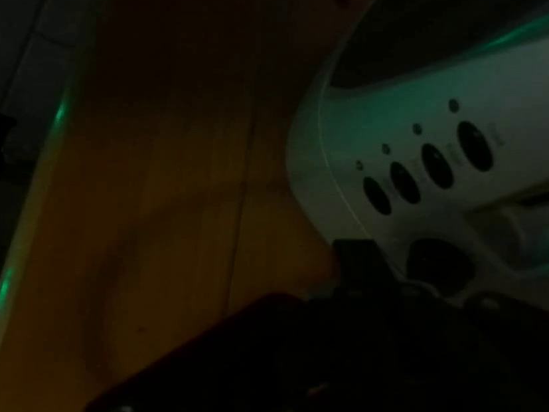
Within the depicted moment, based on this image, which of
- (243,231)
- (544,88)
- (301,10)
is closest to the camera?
(544,88)

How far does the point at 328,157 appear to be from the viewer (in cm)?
20.0

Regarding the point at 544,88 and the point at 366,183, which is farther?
the point at 366,183

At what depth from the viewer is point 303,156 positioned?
219 mm

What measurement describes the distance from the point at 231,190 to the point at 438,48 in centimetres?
10.5

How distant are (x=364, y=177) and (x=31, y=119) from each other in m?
0.916

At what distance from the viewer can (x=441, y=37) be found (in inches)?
6.81

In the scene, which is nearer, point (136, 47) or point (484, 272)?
point (484, 272)

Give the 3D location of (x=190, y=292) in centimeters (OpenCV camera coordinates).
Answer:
(-3.5, 3.6, 20.3)

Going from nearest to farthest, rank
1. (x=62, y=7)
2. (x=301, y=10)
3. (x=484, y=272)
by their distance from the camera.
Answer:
(x=484, y=272) → (x=301, y=10) → (x=62, y=7)

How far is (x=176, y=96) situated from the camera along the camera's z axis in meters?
0.224

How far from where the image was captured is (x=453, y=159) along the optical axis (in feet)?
0.523

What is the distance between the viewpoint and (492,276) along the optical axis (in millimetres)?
186

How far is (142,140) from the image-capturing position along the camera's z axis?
0.211m

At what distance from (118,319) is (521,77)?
0.525 ft

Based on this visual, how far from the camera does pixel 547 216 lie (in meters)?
0.171

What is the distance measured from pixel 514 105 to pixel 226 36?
15.2cm

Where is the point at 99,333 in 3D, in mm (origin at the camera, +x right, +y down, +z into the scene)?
(-66, 48, 182)

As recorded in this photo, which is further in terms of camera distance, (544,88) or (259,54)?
(259,54)

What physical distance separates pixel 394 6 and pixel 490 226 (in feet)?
0.353

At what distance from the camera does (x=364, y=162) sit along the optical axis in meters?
0.186

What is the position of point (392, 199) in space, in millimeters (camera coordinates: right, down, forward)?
(44, -3, 185)

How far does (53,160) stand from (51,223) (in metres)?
0.026
